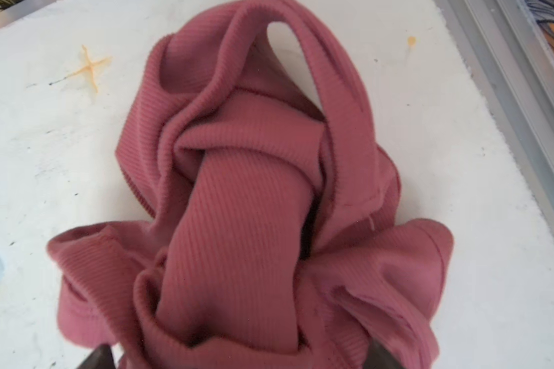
Query: If the jaws kept going straight ahead, would they pass within 2 cm of the dusty-rose ribbed cloth at (259, 366)?
Result: Yes.
Query: Depth reading at the dusty-rose ribbed cloth at (259, 366), in cm?
Result: Approximately 10.0 cm.
